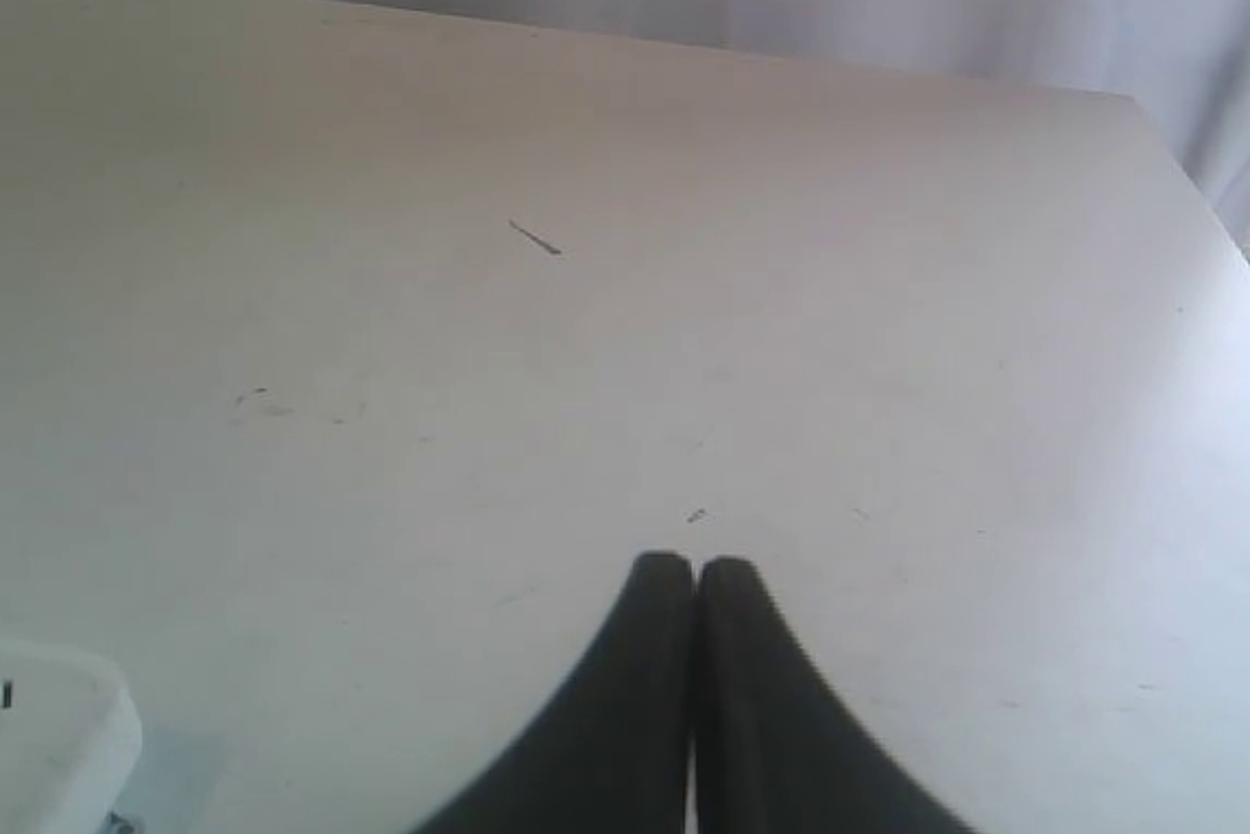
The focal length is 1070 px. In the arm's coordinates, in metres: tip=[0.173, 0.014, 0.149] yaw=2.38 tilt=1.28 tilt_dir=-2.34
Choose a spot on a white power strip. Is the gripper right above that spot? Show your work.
White power strip: at (70, 725)
Spot straight below the gripper: below the image
Gap right in the image ≈ -0.133 m
Gap up in the image ≈ 0.065 m
Image right, in the arm's axes = (cos(yaw), sin(yaw)) = (cos(2.38), sin(2.38)) = (-0.724, 0.690)
Image up, in the arm's axes = (-sin(yaw), cos(yaw)) = (-0.690, -0.724)
Move = gap right × image right + gap up × image up = -0.133 × (-0.724, 0.690) + 0.065 × (-0.690, -0.724) = (0.051, -0.139) m
Goal = tip + move = (0.173, 0.014) + (0.051, -0.139) = (0.224, -0.125) m
Length of the move = √(0.051² + (-0.139)²) = 0.148 m
Lined up (within 0.02 m)? 0.148 ≥ 0.02, so no
